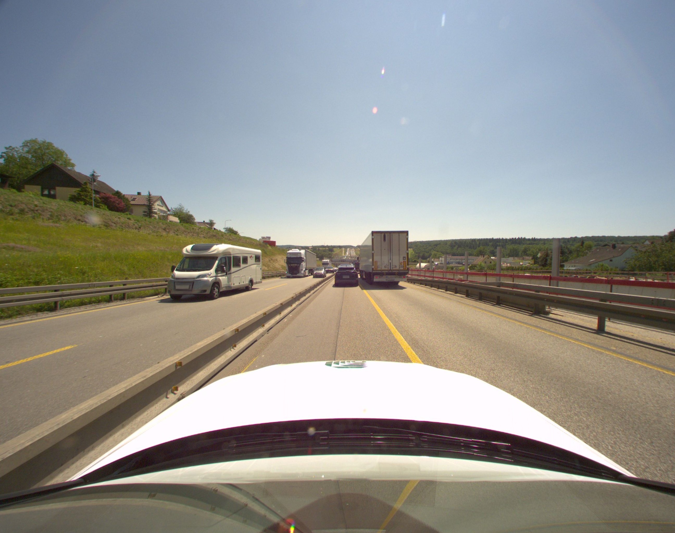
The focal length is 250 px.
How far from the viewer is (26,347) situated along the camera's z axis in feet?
16.0

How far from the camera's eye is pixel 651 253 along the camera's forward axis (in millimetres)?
53204

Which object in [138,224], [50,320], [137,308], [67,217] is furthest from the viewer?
[138,224]

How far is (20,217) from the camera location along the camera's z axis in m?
26.7

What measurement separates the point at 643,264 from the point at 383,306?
74772mm

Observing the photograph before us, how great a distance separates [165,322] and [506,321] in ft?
30.3

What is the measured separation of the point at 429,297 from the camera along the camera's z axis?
1215 centimetres

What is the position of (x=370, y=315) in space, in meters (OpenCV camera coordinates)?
(0.85, 1.52, 7.70)

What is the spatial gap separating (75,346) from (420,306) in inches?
365

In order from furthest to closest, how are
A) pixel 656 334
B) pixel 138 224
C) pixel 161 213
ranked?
pixel 161 213 → pixel 138 224 → pixel 656 334

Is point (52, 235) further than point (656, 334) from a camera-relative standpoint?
Yes

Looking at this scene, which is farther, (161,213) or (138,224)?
(161,213)

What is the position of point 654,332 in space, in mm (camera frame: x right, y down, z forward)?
(6961, 1487, 5629)

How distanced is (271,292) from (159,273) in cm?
1094

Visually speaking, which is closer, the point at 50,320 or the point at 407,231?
the point at 50,320

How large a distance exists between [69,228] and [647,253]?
97559mm

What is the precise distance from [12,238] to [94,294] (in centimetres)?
1842

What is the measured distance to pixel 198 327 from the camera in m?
6.31

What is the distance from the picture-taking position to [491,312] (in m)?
7.93

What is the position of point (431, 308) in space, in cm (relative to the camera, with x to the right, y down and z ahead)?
(315, 150, 888)

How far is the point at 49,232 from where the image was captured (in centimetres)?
2456

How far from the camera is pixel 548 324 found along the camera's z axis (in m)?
6.31

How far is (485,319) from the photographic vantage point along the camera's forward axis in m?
6.93
